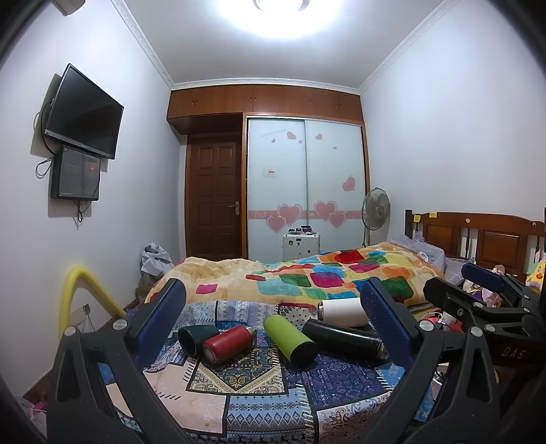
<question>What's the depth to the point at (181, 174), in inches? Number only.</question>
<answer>112</answer>
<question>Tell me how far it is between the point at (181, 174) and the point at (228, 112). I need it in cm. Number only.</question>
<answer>118</answer>
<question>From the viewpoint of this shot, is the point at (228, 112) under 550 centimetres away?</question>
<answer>yes</answer>
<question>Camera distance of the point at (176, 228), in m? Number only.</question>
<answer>2.75</answer>
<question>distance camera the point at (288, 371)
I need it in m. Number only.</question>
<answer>0.34</answer>
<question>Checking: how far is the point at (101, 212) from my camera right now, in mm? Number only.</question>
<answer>1133</answer>
